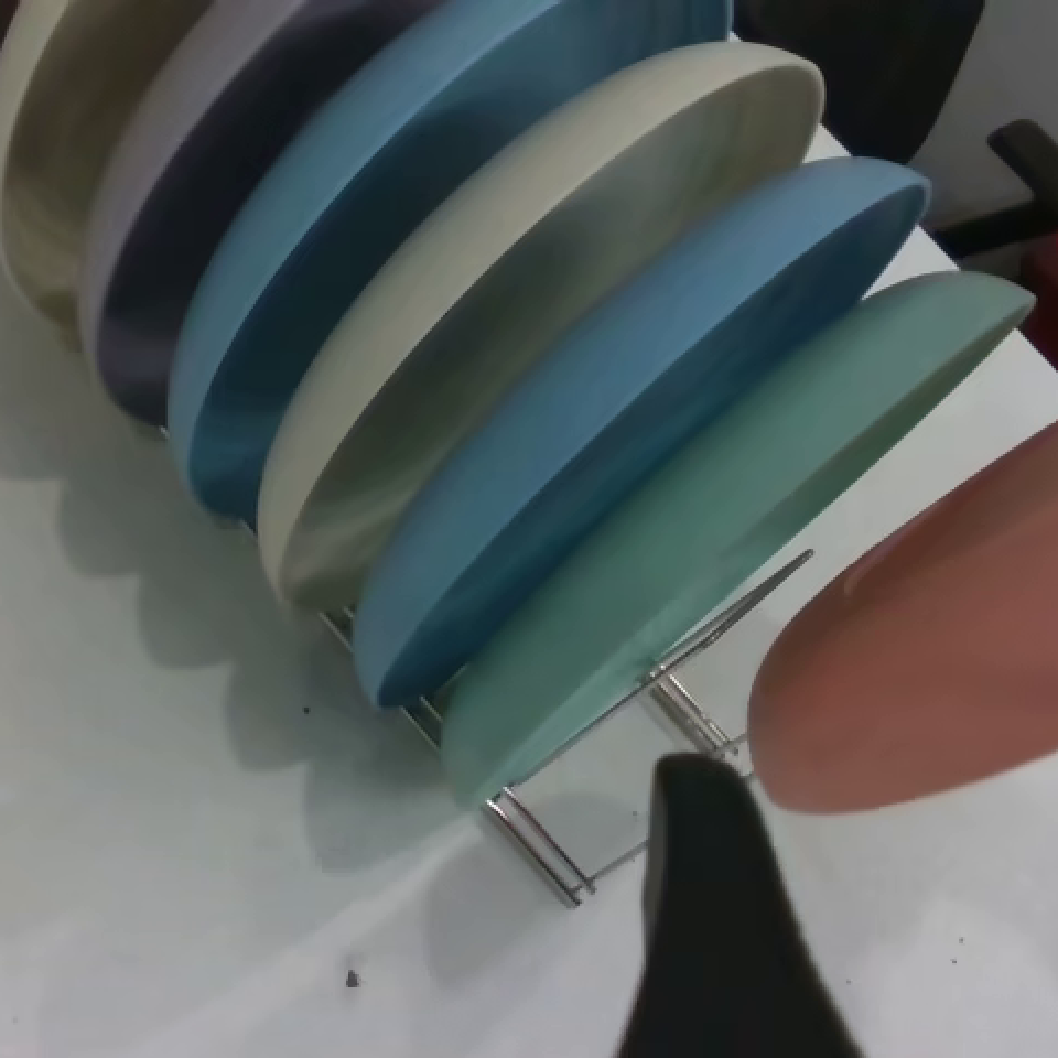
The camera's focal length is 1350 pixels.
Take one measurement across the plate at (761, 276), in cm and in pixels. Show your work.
True size ~ 16.5 cm
Edges: (356, 647), (880, 162)
Apparent size = sqrt((880 - 356)**2 + (647 - 162)**2) = 714 px
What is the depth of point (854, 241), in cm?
34.7
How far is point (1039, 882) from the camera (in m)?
0.504
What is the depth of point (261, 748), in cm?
39.3
